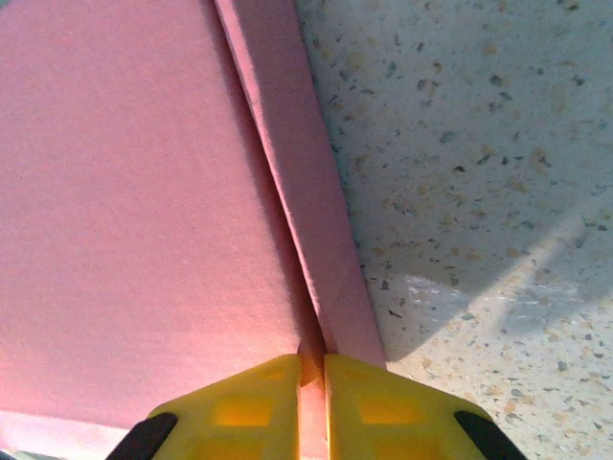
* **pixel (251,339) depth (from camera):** 107 mm
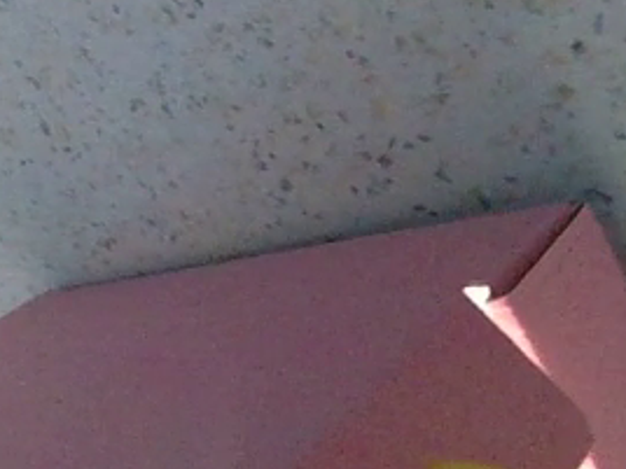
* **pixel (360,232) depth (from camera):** 204 mm
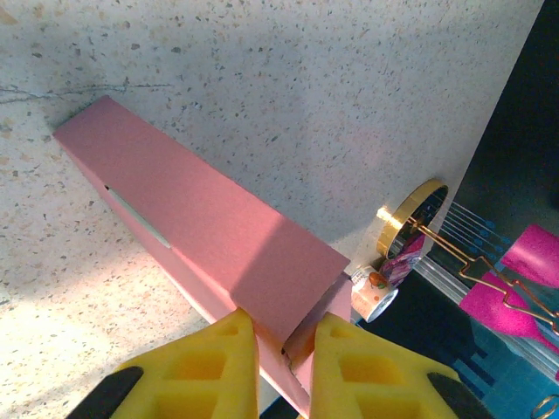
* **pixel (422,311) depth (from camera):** 911 mm
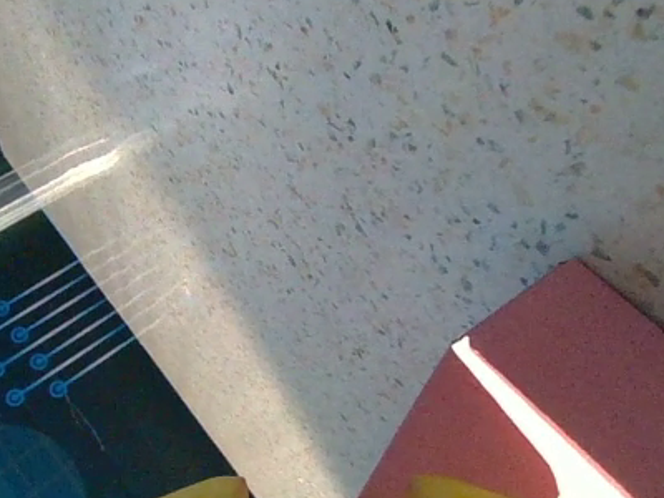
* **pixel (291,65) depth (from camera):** 157 mm
